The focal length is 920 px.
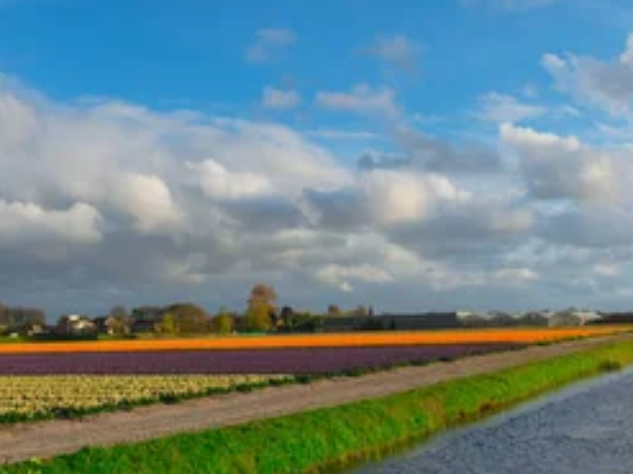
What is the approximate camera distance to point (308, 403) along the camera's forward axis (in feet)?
143

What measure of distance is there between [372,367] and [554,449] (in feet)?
130

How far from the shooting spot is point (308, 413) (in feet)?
120

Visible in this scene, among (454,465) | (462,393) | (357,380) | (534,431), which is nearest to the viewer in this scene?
(454,465)

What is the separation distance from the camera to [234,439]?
2871 cm

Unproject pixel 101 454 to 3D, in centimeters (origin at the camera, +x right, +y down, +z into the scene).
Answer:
(-591, 601, 2469)

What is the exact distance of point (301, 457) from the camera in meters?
29.9

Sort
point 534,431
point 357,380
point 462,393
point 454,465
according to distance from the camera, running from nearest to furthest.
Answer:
1. point 454,465
2. point 534,431
3. point 462,393
4. point 357,380

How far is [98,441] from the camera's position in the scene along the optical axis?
30.2m

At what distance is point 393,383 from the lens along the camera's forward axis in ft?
187

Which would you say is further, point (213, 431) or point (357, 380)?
point (357, 380)

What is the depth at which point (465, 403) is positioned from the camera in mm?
46609

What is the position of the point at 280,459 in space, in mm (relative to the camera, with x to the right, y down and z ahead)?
(-1177, 7060, 28879)

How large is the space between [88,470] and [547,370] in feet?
160

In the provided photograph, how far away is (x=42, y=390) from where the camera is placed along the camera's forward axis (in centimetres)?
5312

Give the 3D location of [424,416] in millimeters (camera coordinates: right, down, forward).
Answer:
(4616, 7929, 40829)

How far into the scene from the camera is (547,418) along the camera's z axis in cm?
4282

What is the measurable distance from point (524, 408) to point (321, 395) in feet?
34.3

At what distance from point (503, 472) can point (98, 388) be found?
31940 millimetres

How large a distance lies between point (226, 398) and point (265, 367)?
27554 millimetres

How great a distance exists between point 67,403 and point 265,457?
1888cm

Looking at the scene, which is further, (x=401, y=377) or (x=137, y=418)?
(x=401, y=377)
